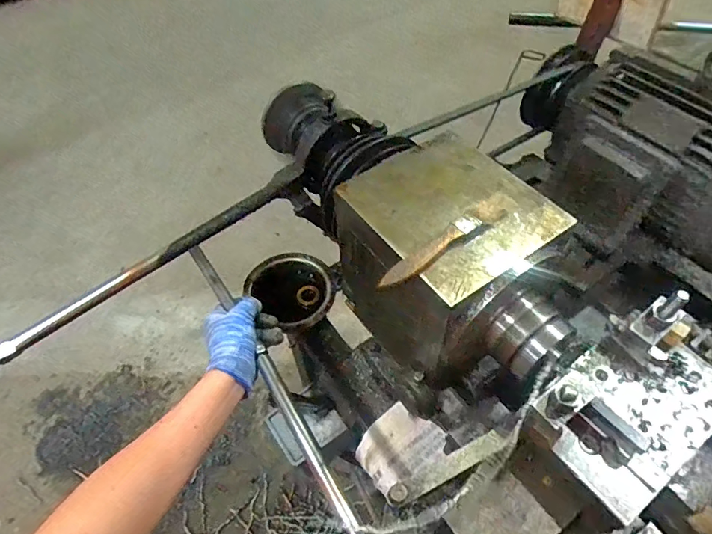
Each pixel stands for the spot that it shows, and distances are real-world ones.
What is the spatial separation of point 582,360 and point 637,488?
0.112 m

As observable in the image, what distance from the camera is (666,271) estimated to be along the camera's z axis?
753 millimetres

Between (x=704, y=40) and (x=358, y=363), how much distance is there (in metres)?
1.257

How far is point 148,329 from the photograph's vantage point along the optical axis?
1595mm

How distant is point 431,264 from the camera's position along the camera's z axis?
1.264 ft

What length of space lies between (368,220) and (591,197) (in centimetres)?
31.6

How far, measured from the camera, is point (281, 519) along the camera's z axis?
3.882 ft

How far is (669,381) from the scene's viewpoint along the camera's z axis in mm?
417

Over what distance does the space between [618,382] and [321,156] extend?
16.15 inches

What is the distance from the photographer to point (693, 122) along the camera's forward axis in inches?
20.82

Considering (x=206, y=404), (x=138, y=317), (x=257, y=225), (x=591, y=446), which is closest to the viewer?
(x=591, y=446)

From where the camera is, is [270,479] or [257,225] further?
[257,225]

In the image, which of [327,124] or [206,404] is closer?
[206,404]

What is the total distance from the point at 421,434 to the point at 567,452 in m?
0.213

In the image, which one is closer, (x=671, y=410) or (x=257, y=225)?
(x=671, y=410)

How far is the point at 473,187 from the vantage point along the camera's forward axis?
442 mm

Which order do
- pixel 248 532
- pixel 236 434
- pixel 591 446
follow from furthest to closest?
pixel 236 434 > pixel 248 532 > pixel 591 446

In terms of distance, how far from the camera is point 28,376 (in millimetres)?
1401

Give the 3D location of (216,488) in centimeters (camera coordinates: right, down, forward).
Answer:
(-38.0, 60.5, 123.1)

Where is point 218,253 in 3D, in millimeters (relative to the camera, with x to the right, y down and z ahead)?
(-502, -48, 1643)

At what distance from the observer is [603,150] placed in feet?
1.746

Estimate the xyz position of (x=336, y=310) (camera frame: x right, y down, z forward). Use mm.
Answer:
(-67, 145, 1522)

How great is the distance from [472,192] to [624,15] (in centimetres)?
57.7
